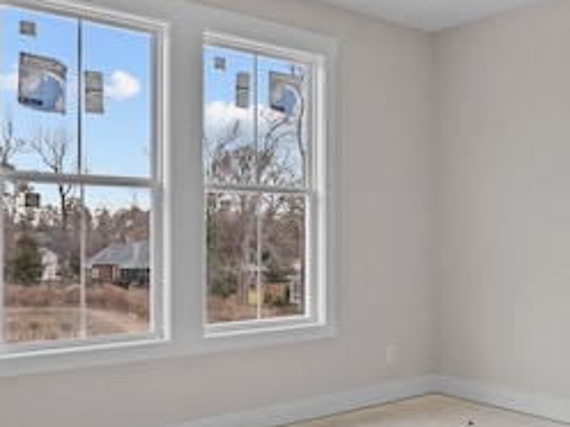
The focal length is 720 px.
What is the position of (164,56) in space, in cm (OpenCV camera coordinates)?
(-67, -90, 430)

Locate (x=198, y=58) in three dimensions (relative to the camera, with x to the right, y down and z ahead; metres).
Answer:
(-0.48, -0.90, 4.36)

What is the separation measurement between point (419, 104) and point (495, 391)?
2197mm

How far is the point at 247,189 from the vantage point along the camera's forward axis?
4660 mm

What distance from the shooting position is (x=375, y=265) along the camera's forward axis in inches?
203

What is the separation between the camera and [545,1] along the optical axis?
4.66 metres

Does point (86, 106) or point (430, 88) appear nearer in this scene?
point (86, 106)

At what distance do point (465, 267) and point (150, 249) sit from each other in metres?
2.31

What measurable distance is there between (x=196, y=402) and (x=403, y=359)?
170 centimetres

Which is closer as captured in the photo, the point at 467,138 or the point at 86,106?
the point at 86,106

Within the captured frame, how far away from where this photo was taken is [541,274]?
184 inches

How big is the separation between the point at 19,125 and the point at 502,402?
11.5 feet

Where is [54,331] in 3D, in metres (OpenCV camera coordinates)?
(-1.17, 0.62, 3.94)

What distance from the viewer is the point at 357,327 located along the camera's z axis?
5.03 meters

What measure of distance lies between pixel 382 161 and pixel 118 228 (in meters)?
1.99

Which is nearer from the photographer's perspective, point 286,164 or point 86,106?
point 86,106

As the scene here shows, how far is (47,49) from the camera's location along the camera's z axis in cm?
399

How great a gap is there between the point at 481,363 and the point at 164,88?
9.46 feet

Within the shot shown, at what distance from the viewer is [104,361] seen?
3.97 m

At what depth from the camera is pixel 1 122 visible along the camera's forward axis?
12.6ft

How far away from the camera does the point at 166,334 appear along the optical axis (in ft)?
13.9
